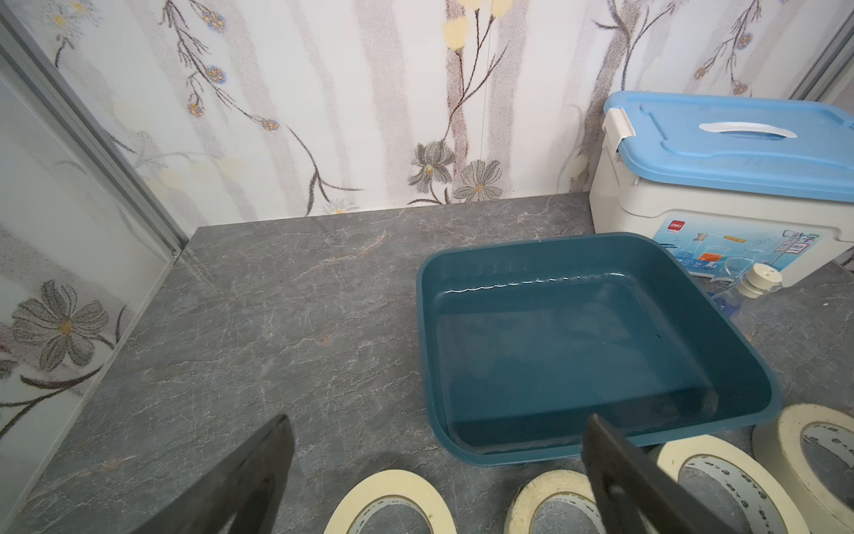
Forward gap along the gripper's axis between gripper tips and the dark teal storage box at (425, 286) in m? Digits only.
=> 0.279
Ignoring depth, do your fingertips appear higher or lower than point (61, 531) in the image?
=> Higher.
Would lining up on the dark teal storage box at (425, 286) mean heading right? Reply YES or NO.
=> NO.
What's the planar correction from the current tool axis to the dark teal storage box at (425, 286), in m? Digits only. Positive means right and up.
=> (-0.012, -0.116)
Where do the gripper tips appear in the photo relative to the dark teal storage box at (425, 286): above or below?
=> Below.
